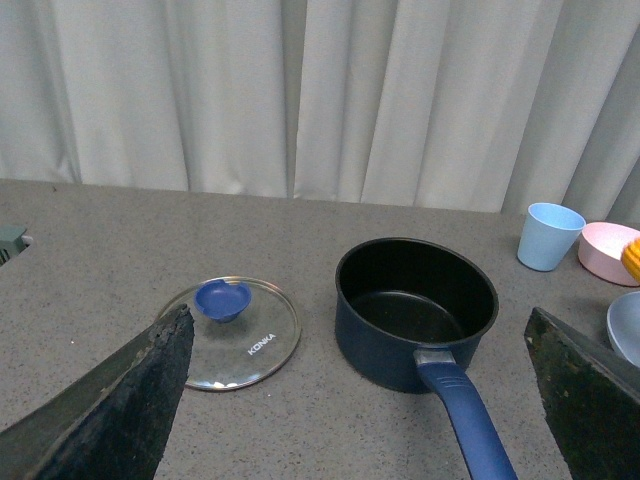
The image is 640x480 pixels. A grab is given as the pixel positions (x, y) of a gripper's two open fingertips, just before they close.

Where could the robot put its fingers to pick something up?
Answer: [[193, 319], [260, 311]]

